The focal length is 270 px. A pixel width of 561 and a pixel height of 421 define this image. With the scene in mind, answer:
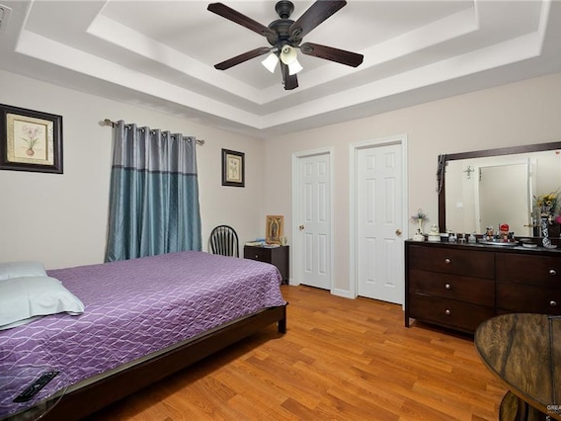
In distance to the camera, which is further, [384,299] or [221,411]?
[384,299]

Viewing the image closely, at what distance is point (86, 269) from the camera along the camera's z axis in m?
2.50

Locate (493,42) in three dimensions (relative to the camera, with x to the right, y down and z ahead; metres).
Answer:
(1.83, -1.44, 2.29)

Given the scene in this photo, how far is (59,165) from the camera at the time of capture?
272cm

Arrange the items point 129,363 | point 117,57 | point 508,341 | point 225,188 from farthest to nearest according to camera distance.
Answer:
point 225,188, point 117,57, point 129,363, point 508,341

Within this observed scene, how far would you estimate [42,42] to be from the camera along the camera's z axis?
225 centimetres

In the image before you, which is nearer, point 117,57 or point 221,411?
point 221,411

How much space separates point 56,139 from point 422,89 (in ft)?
12.0

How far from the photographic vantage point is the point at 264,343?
2.53 metres

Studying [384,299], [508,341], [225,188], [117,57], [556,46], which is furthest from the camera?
[225,188]

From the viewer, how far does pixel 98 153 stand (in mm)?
2976

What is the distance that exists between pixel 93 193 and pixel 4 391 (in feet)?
7.14

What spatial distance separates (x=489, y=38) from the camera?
2.23m

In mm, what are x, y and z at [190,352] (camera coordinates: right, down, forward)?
(-636, 1003, 1941)

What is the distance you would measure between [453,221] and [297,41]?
240 centimetres

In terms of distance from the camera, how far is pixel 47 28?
7.06ft

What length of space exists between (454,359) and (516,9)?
2.69 metres

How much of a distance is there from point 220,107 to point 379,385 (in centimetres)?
345

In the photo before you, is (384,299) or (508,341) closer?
(508,341)

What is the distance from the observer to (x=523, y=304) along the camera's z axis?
2.20 m

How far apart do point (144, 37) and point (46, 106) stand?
3.78 feet

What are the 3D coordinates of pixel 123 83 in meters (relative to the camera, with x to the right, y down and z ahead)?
(-1.53, -1.24, 2.71)

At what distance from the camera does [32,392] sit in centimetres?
119
